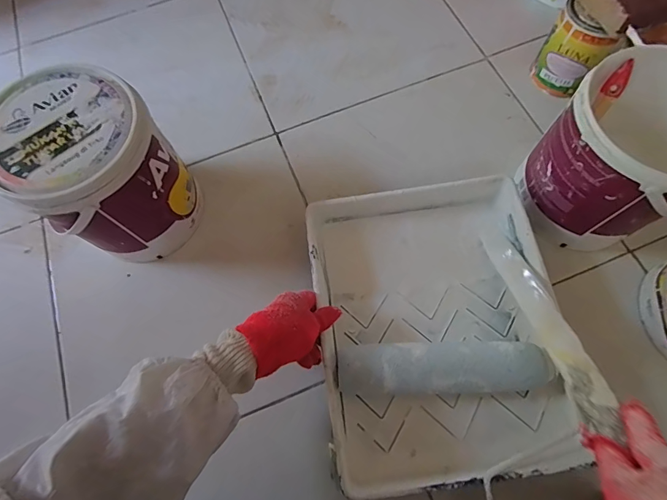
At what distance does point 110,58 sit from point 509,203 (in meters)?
0.73

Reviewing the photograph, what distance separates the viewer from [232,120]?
0.65m

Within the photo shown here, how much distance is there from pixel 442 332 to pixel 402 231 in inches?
6.07

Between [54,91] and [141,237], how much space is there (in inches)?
7.48

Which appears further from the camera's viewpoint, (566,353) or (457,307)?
(457,307)

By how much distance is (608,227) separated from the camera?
47.4 cm

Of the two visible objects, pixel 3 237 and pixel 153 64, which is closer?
pixel 3 237

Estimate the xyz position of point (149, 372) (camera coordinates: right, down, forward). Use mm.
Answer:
(-153, 102, 312)

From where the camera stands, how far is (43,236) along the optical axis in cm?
58.8

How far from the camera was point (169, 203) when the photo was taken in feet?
1.63

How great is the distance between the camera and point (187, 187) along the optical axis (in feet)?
1.78

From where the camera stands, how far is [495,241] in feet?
1.71

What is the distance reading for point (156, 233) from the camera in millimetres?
515

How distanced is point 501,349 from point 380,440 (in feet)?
0.57

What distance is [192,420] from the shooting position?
305 mm

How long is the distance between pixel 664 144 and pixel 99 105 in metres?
0.72

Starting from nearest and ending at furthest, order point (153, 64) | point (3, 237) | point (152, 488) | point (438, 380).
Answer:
point (152, 488)
point (438, 380)
point (3, 237)
point (153, 64)

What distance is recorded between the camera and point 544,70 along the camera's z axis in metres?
0.62

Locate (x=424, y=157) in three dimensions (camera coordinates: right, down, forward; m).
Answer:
(0.150, -0.153, 0.621)

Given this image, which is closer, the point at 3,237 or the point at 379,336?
the point at 379,336

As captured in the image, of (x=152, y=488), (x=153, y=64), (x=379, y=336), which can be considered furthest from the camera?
(x=153, y=64)

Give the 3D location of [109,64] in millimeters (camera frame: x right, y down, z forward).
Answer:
(-401, -332, 671)

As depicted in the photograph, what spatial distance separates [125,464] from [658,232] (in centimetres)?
71.1
